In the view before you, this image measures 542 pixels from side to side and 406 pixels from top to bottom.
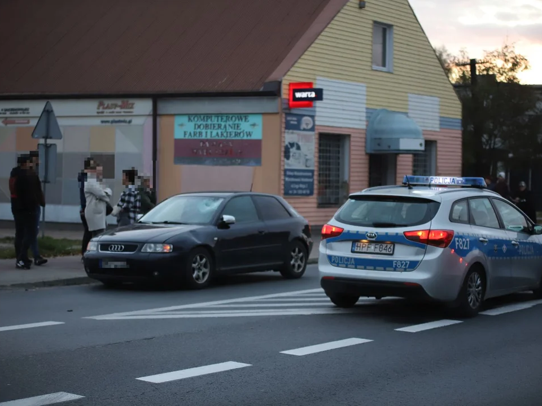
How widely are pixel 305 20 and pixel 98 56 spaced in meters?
6.75

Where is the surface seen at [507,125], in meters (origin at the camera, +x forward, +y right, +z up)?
(44.44, 11.39, 3.74)

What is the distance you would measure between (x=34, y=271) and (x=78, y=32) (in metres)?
16.5

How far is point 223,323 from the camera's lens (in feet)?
33.5

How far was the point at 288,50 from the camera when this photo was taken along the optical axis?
2576cm

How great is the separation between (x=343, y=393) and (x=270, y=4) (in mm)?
22386

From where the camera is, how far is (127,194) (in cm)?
1618

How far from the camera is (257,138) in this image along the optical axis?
25317mm

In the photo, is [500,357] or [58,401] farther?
[500,357]

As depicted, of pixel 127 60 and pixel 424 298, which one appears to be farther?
pixel 127 60

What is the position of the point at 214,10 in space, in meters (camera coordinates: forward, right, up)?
(28.67, -1.76, 5.96)

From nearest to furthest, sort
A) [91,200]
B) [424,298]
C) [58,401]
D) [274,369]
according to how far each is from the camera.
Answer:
[58,401]
[274,369]
[424,298]
[91,200]

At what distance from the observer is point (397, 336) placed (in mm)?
9435

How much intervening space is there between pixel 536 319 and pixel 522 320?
8.6 inches

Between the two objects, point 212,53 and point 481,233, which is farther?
point 212,53

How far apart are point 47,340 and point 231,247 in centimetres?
572

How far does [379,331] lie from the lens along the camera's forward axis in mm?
9787

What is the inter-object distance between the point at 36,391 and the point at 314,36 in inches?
804

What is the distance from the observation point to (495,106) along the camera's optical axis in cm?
4385

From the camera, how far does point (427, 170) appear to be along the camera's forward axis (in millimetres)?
32048

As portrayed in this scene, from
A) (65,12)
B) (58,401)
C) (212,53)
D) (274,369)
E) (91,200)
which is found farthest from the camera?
(65,12)

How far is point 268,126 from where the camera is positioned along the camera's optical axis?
82.5ft

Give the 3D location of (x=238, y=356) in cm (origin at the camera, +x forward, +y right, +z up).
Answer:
(820, -29, -137)
